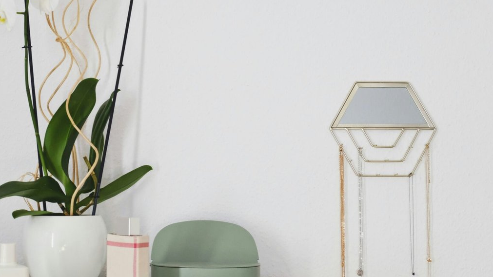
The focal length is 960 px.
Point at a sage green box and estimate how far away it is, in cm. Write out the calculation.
Pixel: (204, 259)
Edges: (150, 257), (258, 261)
Size in the image = √((258 − 150)² + (261 − 257)²) = 108 px
True size ≈ 17.8 cm
Distance = focal length × true size / size in the image = 960 × 17.8 / 108 = 158.2 cm
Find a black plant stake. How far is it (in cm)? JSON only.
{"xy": [29, 51], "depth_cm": 159.0}
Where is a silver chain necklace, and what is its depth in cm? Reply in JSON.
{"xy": [361, 228], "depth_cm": 167.2}
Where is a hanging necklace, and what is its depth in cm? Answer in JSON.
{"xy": [343, 229], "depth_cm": 166.6}
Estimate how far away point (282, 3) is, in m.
1.711
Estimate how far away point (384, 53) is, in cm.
170.3
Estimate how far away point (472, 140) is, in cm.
168.6
